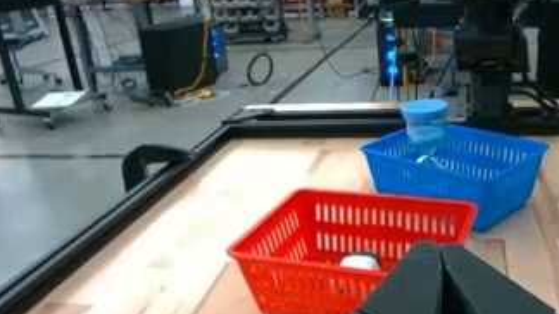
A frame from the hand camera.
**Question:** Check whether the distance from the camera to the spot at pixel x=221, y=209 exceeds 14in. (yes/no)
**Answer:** Yes

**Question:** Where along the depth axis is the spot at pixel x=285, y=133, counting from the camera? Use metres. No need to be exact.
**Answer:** About 0.82m.

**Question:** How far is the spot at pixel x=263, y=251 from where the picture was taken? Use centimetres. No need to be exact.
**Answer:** It's 44cm away.

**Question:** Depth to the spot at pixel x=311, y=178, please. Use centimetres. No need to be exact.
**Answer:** The spot at pixel x=311, y=178 sits about 66cm away.

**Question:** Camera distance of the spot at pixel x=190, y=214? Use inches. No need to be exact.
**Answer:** The depth is 24in.

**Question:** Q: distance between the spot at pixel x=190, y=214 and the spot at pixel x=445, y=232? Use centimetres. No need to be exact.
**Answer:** Around 29cm, point to point.

